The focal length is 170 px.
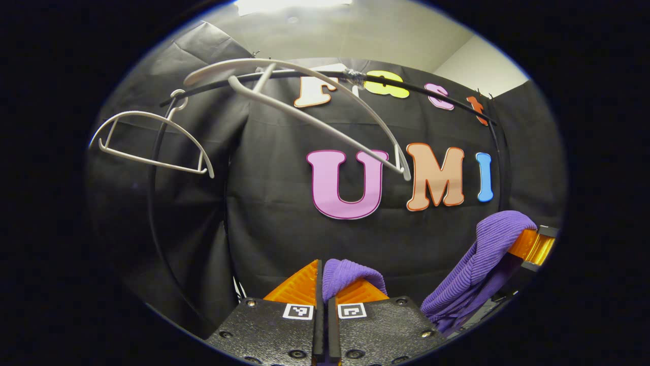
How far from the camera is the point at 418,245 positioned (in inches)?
20.37

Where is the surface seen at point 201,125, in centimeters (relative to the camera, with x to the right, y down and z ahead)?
(-40.4, -22.2, 38.5)

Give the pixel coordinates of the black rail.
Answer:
(297, 73)

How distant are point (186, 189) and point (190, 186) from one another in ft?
0.070

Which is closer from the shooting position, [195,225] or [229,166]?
[195,225]

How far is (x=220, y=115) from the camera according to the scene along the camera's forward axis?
0.457 metres

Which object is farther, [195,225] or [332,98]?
[332,98]

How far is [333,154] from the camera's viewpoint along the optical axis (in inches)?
22.73

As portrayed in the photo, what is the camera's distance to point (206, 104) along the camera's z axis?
1.242ft

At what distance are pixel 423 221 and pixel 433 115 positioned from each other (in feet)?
1.778

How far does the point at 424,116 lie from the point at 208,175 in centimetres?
90.3

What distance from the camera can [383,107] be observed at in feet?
1.884

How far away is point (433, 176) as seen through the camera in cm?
52.3

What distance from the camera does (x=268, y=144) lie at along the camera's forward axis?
1.936ft

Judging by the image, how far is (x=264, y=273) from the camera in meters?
0.496

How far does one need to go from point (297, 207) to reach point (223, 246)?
1.157 feet

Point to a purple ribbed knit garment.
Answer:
(350,274)

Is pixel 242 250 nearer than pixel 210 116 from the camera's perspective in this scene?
No

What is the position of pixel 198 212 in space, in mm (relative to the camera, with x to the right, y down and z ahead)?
(-422, 102, 416)
